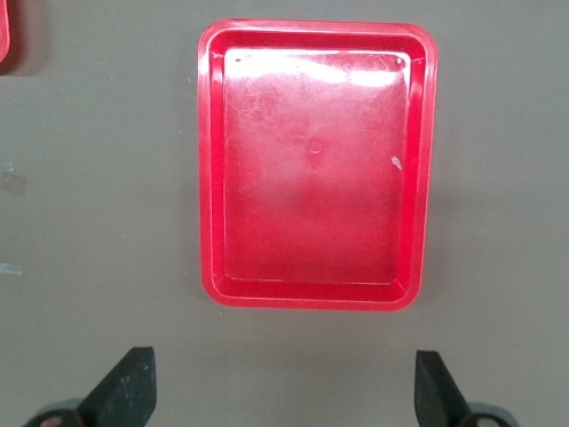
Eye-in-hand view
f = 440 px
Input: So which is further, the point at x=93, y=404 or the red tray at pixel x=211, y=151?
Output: the red tray at pixel x=211, y=151
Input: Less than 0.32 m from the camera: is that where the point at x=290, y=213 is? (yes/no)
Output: no
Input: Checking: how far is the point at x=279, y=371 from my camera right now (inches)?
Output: 23.5 in
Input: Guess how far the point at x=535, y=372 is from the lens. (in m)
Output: 0.565 m
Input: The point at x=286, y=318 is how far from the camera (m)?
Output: 0.579 m
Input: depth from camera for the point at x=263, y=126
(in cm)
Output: 52.7 cm
